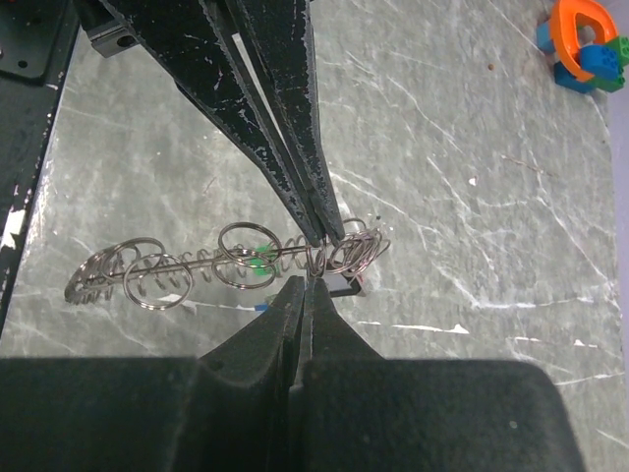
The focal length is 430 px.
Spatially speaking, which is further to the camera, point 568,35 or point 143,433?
point 568,35

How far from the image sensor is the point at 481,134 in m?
0.534

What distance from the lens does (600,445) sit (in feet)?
1.725

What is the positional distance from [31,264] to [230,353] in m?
0.314

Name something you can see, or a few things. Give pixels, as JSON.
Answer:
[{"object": "green key", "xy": [263, 258]}]

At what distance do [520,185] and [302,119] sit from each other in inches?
20.29

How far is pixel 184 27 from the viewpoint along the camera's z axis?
0.294 ft

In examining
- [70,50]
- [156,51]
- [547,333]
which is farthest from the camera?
[547,333]

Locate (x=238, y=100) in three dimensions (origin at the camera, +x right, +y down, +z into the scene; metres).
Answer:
(-0.018, -0.033, 0.103)

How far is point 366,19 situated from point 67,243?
393 millimetres

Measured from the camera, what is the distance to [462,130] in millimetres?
521

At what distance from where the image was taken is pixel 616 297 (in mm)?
585

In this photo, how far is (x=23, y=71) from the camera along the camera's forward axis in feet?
1.100

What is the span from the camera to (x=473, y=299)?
48.4 centimetres

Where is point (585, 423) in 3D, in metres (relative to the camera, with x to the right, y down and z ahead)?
(0.337, 0.233, 0.521)

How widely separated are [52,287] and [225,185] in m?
0.161

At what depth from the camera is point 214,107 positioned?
10.3 cm
